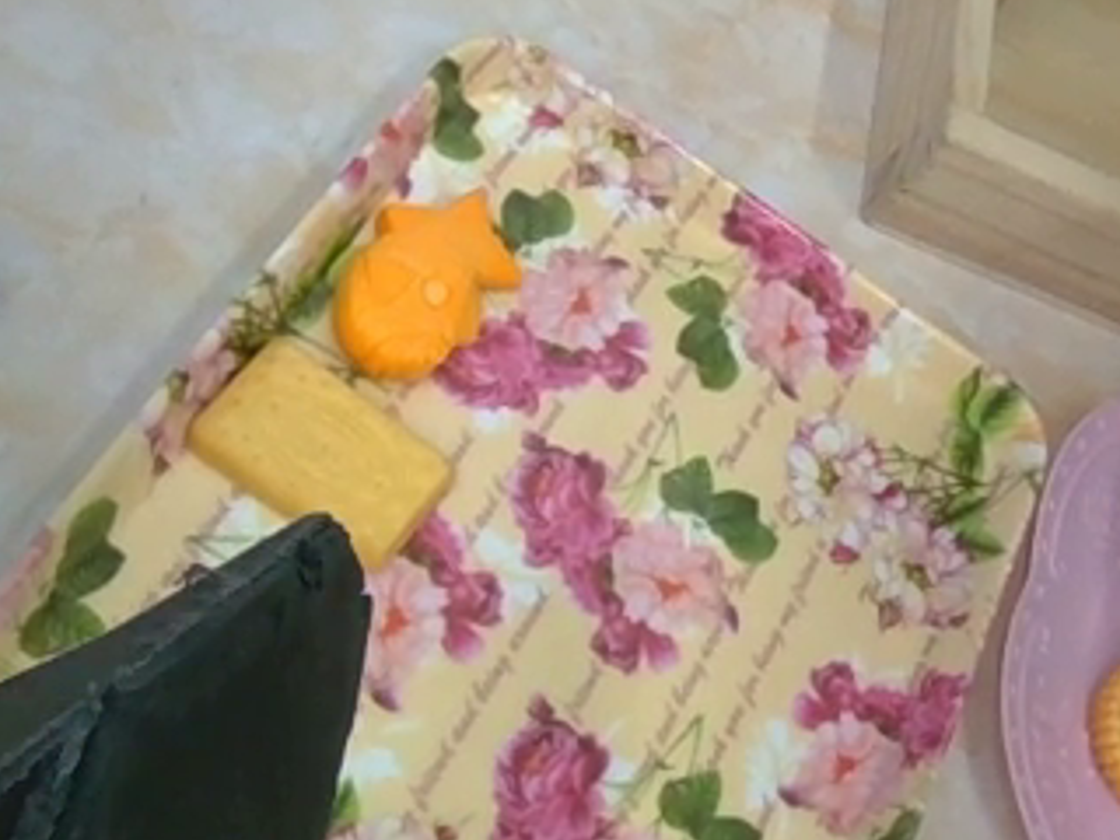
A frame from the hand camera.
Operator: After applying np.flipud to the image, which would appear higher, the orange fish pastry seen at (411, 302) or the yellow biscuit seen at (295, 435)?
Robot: the yellow biscuit
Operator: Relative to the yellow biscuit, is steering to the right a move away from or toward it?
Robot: away from
